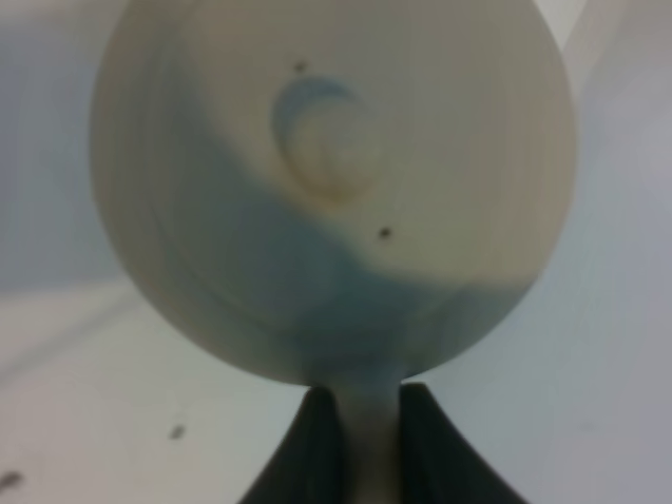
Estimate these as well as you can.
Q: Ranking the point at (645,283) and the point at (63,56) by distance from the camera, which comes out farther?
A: the point at (645,283)
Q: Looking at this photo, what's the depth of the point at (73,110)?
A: ~17.2 centimetres
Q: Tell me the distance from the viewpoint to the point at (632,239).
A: ~42.9 centimetres
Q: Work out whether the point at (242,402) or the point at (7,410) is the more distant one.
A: the point at (242,402)
